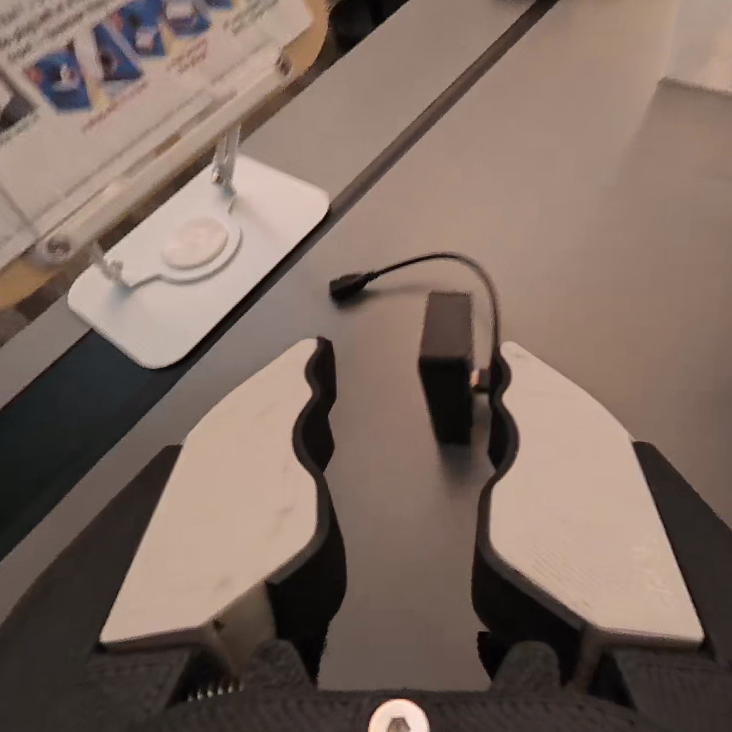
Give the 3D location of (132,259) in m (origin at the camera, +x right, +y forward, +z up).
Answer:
(-0.218, 0.511, 0.099)

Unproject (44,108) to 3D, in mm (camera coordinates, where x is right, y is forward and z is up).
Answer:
(-176, 307, 143)

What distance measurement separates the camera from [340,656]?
0.953ft

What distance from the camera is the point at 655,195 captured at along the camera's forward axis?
405 mm

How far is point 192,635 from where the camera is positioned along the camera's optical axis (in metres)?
0.064

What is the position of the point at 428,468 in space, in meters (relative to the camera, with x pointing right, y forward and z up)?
(0.044, 0.335, -0.070)

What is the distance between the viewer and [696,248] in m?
0.369

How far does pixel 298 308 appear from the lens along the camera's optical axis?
0.436m

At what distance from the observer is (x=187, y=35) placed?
33.8cm

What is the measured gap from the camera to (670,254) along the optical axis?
0.372 m

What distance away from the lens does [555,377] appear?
0.350 feet

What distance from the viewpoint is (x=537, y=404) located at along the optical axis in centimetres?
9.8

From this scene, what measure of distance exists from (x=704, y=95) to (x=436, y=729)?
584mm
